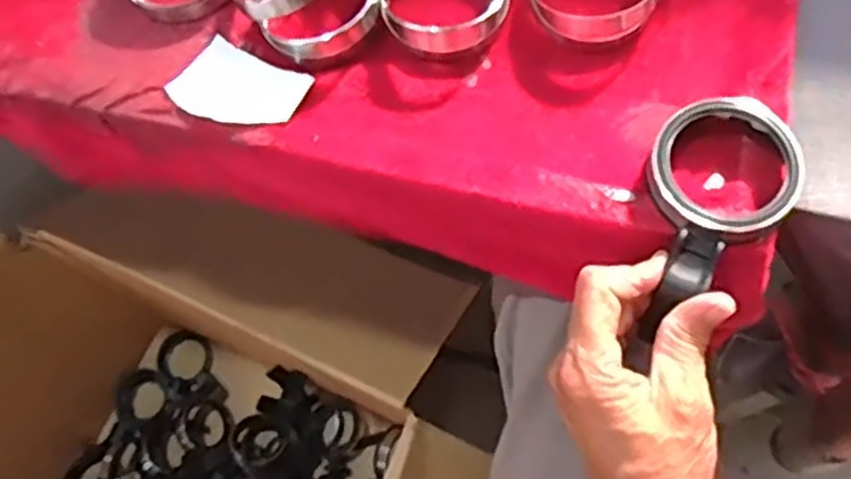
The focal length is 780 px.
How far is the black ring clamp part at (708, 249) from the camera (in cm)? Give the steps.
Opposite edges: (803, 156), (623, 356)
Real size ≈ 13.3 cm
Size in pixels = √((803 − 623)² + (356 − 156)²) = 269 px
Distance = focal length × real size / size in pixels = 780 × 13.3 / 269 = 38.6 cm
